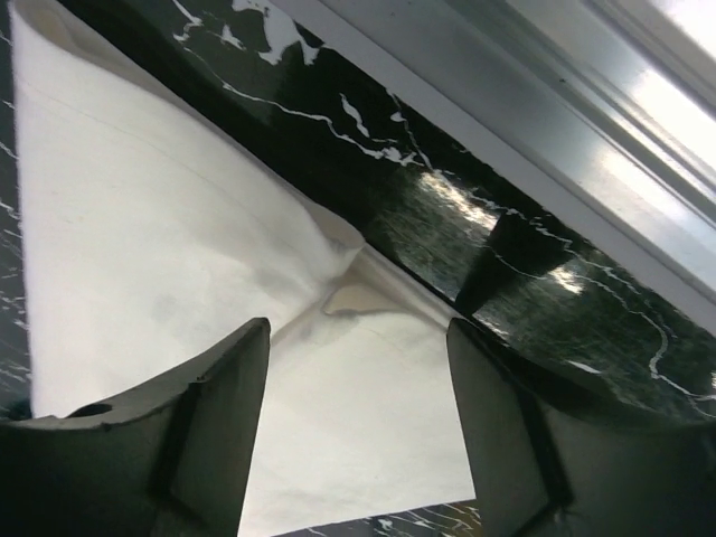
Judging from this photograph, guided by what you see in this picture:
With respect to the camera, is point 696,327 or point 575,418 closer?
point 575,418

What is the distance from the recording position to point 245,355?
119 millimetres

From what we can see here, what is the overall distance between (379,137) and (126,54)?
0.08m

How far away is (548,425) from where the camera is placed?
71 millimetres

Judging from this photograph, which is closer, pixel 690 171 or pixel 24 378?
pixel 690 171

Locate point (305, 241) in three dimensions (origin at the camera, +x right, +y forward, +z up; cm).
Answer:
(-1.8, 13.7, 1.0)

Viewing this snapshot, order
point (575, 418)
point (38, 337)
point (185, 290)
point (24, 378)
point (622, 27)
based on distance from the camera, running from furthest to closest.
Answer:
1. point (24, 378)
2. point (38, 337)
3. point (185, 290)
4. point (622, 27)
5. point (575, 418)

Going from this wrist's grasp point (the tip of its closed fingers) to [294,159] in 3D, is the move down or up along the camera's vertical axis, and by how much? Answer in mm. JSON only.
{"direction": "up", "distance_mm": 53}

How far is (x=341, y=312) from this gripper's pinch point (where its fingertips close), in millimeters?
12

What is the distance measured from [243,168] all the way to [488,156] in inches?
2.79

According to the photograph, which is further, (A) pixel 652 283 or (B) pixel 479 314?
(B) pixel 479 314

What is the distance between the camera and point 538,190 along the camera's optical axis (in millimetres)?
114

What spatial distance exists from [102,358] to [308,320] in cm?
17.8

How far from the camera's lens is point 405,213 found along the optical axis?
0.427 ft

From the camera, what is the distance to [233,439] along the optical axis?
108mm

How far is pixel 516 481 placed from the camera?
0.284 ft

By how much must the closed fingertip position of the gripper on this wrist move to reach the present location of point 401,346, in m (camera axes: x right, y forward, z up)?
(0.016, 0.013, -0.008)

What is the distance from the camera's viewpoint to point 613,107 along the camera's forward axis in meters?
0.10

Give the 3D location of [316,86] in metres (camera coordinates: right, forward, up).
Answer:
(-0.012, 0.112, 0.048)

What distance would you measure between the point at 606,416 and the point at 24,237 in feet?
0.80

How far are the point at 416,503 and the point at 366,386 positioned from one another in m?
0.12

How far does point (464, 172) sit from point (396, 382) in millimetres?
96

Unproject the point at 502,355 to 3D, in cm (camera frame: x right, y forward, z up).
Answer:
(3.5, 10.9, -2.0)

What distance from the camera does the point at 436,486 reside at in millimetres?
234

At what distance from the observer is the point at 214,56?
0.381 feet

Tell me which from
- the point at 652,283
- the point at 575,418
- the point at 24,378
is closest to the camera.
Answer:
the point at 575,418

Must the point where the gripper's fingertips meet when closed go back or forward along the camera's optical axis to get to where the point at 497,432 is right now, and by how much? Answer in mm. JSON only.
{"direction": "back", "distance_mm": 51}
